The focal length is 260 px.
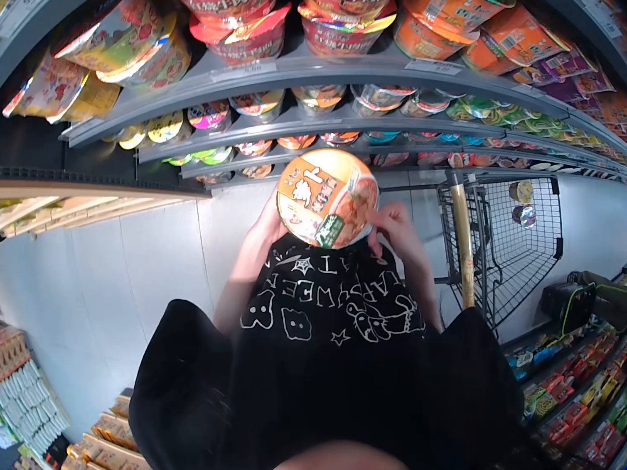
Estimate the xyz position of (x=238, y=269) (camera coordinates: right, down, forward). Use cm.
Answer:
(-12.1, 5.6, 39.9)

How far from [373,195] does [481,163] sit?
125.1 cm

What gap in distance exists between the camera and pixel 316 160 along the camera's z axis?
1.087ft

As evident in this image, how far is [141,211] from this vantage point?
1216mm

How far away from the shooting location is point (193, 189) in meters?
1.06

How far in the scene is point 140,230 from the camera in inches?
48.69

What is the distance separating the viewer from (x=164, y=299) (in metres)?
1.28

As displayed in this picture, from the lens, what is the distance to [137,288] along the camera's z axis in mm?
1219

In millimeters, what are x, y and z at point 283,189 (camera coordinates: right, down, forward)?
(-39, -58, 325)

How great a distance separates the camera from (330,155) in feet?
1.09

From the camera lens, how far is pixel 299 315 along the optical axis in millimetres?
262

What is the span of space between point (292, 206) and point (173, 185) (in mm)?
752

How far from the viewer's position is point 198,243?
4.225ft

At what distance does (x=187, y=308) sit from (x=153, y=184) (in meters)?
0.63

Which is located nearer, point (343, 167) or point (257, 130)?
point (343, 167)

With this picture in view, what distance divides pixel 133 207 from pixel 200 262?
48.5 centimetres

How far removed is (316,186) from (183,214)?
1.18 m

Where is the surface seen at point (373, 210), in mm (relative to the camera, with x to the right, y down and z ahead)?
(79, -33, 330)

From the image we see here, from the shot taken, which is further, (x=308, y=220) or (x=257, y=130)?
(x=257, y=130)

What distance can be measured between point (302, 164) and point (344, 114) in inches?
14.43
